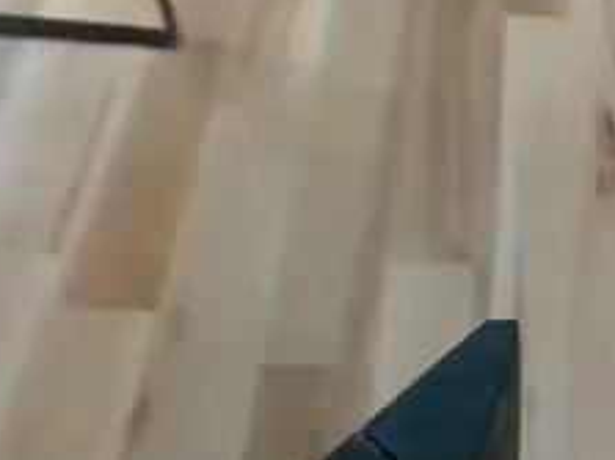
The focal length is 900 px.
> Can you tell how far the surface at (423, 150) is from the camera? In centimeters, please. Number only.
40.6
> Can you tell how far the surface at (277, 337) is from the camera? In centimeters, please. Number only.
36.6
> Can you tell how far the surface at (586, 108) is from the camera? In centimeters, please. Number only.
40.9
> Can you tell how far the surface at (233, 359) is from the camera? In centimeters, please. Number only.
36.3
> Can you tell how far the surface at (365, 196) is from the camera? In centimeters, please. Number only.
39.6
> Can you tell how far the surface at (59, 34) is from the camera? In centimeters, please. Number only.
46.0
